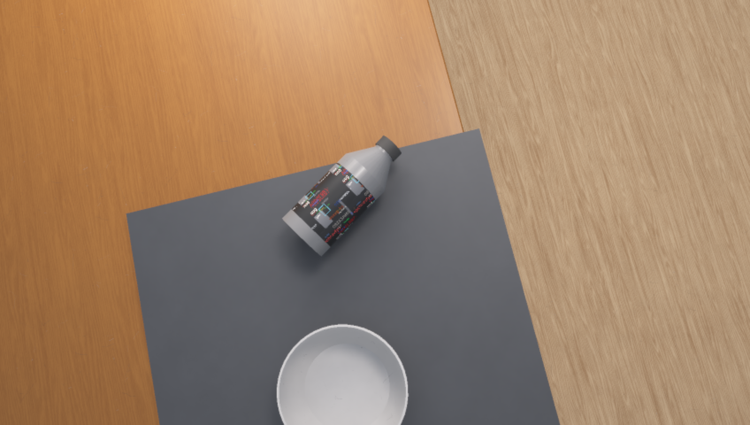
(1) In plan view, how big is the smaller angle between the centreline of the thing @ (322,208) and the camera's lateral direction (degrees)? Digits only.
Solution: 46
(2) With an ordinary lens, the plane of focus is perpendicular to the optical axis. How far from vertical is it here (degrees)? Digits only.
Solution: 79
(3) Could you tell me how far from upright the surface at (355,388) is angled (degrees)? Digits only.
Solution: 90
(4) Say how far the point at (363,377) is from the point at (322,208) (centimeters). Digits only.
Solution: 19.9
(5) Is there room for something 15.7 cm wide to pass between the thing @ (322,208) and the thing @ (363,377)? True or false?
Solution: False
